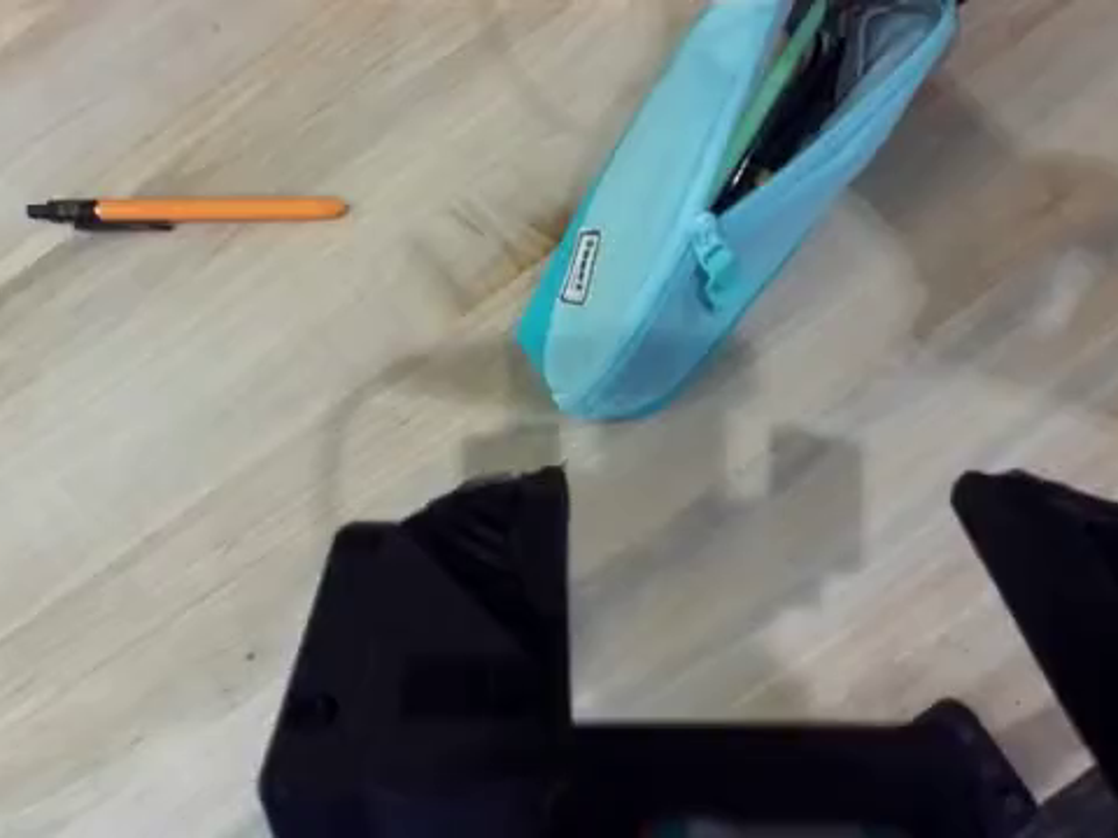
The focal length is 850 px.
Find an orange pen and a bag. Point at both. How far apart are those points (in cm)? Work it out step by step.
Orange pen: at (98, 212), depth ≈ 39.2 cm
Bag: at (662, 266), depth ≈ 32.1 cm
Gap across the image ≈ 25.6 cm
Depth gap = 39.2 - 32.1 = 7.1 cm
Distance = √(gap across the image² + depth gap²) = √(25.6² + 7.1²) = 26.6 cm
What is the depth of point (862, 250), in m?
0.41
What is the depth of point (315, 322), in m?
0.40
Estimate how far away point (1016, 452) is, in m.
0.41
